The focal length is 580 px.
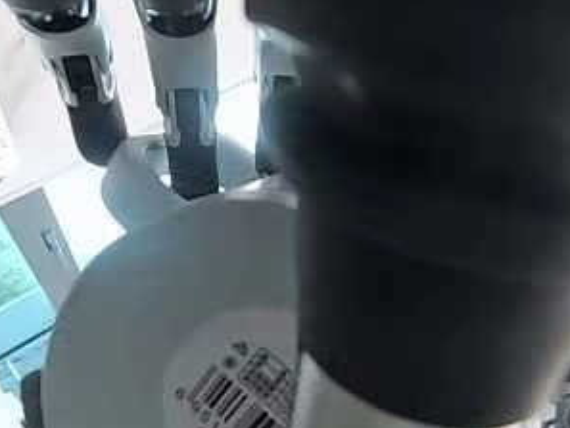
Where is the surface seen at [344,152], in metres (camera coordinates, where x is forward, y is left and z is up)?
(0.058, -0.006, 0.006)

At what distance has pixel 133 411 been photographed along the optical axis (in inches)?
4.76

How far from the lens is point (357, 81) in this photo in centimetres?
5.6

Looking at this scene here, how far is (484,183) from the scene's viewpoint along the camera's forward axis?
55 mm

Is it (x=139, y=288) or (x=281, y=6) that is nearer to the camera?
(x=281, y=6)

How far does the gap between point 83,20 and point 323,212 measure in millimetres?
95

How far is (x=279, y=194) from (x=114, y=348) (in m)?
0.054

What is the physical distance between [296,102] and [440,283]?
24 mm

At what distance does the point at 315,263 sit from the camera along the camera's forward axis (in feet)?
0.220

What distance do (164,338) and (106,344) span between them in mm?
13

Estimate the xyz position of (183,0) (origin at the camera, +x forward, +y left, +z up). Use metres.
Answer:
(0.124, 0.022, 0.045)

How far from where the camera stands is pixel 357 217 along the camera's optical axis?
59 millimetres

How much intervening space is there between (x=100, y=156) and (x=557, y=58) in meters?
0.146

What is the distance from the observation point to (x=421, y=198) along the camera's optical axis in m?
0.056

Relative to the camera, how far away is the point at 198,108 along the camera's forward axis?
0.171 metres

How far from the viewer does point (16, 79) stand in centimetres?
93.5

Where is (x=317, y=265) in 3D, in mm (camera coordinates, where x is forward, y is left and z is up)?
(67, -4, -6)

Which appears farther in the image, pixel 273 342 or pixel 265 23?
pixel 273 342

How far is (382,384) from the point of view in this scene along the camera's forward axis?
6.4cm
